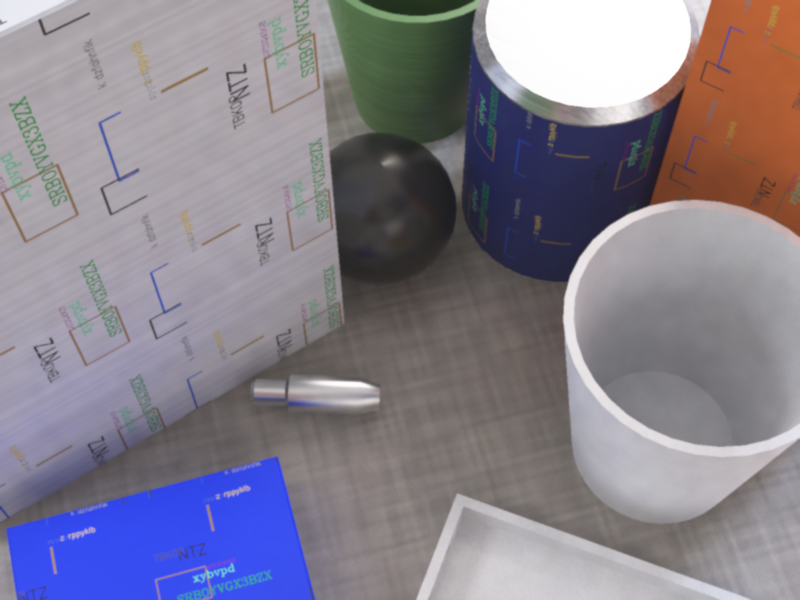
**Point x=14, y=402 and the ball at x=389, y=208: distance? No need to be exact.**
about 143 millimetres

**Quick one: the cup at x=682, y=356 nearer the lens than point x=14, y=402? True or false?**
false

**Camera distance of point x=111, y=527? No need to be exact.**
about 438 millimetres

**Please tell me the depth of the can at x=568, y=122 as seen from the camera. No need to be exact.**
about 418 millimetres

